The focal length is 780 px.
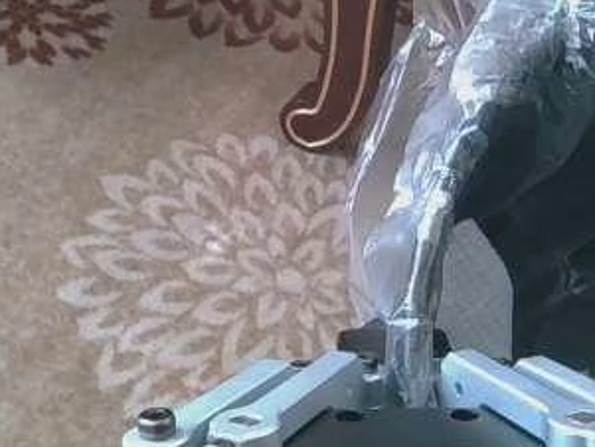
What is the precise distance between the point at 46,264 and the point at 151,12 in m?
0.443

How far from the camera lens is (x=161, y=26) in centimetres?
105.6

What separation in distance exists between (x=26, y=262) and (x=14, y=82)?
26.2 centimetres

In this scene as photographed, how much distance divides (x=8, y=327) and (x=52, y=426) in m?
0.104

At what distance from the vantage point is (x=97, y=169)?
86.9 centimetres

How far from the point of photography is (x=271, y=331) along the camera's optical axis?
0.789m

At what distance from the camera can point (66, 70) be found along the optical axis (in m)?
0.956

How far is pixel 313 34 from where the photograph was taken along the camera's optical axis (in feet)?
3.723

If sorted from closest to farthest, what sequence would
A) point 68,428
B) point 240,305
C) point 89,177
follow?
1. point 68,428
2. point 240,305
3. point 89,177

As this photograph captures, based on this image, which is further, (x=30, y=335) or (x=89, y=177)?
(x=89, y=177)

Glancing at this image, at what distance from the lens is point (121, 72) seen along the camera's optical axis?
978 millimetres

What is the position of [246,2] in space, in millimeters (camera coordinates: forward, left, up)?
(1143, 75, 328)

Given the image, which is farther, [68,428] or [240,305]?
[240,305]

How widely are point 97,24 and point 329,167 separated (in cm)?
36.3

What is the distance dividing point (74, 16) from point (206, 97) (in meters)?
0.215

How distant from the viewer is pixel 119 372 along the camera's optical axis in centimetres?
72.3

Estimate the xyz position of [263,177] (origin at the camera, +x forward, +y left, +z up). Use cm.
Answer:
(92.1, 3.8, 5.6)

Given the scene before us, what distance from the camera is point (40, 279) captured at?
0.764m

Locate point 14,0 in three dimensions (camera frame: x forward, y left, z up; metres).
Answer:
(1.017, 0.366, 0.290)

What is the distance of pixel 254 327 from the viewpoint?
2.582ft

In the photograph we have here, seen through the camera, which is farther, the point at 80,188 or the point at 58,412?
the point at 80,188

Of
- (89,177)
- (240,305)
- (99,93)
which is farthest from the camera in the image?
(99,93)

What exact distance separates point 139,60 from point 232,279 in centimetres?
35.3
